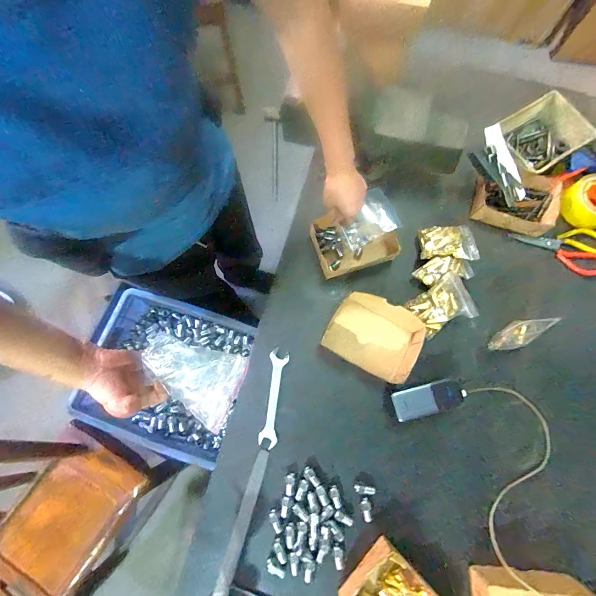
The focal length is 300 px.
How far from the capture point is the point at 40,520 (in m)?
0.74

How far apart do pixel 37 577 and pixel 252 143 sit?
1139 mm

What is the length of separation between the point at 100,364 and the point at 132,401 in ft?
0.21

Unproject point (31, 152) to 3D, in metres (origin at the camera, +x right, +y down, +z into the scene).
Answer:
(-0.226, -0.123, 0.258)

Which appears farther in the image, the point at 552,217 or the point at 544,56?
the point at 544,56

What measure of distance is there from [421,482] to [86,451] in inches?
31.44

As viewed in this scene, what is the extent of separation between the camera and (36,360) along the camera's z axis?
0.35 meters

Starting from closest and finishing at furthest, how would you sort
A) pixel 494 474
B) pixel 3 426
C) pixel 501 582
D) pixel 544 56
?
pixel 501 582 < pixel 494 474 < pixel 3 426 < pixel 544 56

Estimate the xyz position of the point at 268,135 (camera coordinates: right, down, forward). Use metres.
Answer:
(-0.068, -0.375, 0.704)

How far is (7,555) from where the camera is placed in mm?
718

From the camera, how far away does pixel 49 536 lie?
2.426 ft

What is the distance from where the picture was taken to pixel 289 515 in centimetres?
53.1

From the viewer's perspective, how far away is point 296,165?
72.1cm

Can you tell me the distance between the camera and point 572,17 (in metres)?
1.48

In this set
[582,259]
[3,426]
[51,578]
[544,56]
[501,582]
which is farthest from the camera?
[544,56]

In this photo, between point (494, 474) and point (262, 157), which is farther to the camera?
point (262, 157)

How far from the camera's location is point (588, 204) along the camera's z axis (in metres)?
0.68

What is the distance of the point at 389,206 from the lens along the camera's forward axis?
2.106 feet

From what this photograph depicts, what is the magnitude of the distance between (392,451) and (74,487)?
789 millimetres

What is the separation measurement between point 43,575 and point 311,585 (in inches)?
26.74

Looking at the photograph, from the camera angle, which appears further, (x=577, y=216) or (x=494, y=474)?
(x=577, y=216)

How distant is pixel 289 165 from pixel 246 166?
10.9 cm

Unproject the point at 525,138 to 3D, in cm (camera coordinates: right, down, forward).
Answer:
(55.1, -38.7, 73.7)
